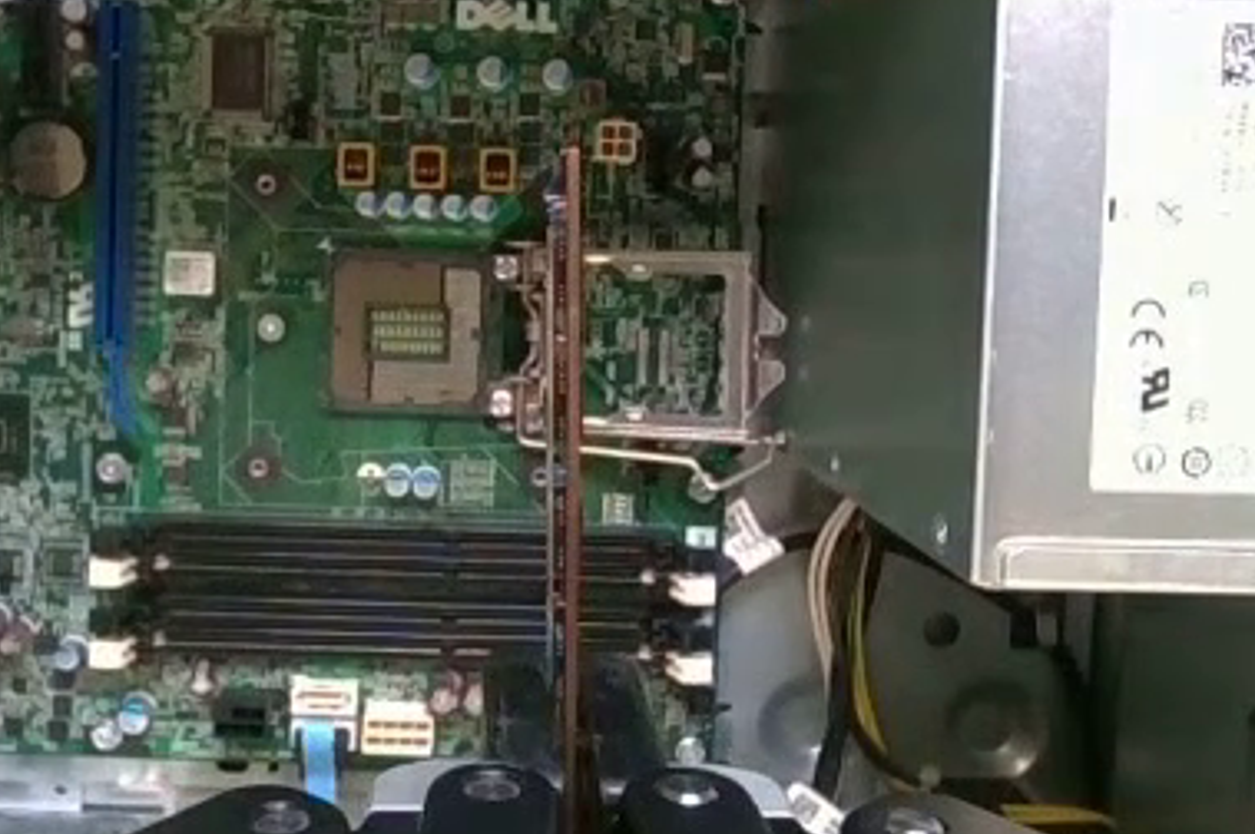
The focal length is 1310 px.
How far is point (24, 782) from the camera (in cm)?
36.7
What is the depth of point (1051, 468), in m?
0.208
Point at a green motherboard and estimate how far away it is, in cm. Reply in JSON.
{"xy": [236, 339], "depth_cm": 34.8}
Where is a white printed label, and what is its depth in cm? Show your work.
Pixel: (1236, 206)
Edge pixels: (1223, 493), (1246, 1)
Apparent size = √((1246 − 1223)² + (493 − 1)²) = 493 px
Real size ≈ 7.8 cm
Depth = focal length × real size ÷ apparent size = 1310 × 7.8 ÷ 493 = 20.7 cm
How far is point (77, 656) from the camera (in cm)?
34.6
